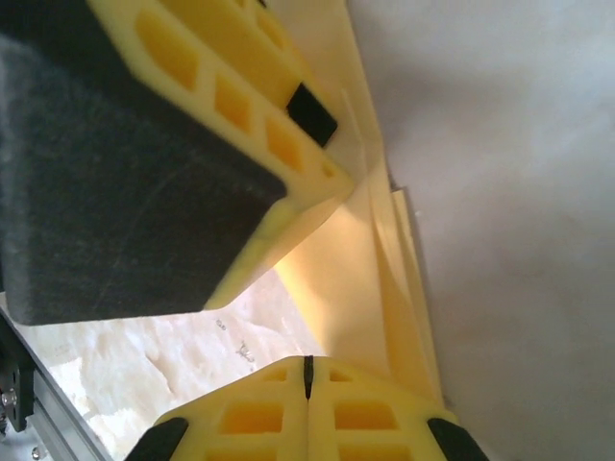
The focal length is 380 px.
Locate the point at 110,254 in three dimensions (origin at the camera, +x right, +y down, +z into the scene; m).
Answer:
(-0.030, 0.003, 0.056)

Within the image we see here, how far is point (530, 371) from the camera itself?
0.080 m

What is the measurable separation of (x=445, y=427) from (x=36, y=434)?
370mm

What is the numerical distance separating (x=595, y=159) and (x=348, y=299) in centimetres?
6.4

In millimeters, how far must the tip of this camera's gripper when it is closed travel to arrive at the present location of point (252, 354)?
47

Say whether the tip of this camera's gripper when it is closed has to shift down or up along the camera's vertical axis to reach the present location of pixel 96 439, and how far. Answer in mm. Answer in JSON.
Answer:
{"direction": "down", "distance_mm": 93}

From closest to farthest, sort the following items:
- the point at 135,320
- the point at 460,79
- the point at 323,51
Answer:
the point at 460,79
the point at 323,51
the point at 135,320

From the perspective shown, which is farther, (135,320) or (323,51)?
(135,320)

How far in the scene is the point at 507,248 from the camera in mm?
81

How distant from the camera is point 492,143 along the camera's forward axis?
81 millimetres

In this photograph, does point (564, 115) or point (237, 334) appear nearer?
point (564, 115)

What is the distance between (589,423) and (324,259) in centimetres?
7.0

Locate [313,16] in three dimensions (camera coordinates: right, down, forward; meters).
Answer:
(0.002, -0.061, 0.105)

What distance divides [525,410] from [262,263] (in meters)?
0.066

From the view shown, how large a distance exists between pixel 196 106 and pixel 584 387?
0.088 metres

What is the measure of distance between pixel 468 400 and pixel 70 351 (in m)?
0.250

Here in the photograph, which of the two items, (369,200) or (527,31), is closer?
(527,31)

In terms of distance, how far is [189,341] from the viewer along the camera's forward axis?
0.520 ft

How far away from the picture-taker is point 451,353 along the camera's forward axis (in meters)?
0.091

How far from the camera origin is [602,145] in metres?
0.069

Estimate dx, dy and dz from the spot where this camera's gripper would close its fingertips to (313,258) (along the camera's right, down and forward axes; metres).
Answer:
(0.001, -0.028, 0.019)

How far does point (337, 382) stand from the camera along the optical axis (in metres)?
0.076

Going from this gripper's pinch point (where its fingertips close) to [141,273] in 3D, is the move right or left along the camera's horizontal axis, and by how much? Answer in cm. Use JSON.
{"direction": "left", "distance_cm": 2.8}

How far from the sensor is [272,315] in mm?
127

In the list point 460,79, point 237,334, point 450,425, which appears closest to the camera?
point 450,425

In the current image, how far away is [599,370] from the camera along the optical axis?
2.88 inches

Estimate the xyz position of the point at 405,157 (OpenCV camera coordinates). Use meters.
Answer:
(0.024, -0.019, 0.093)
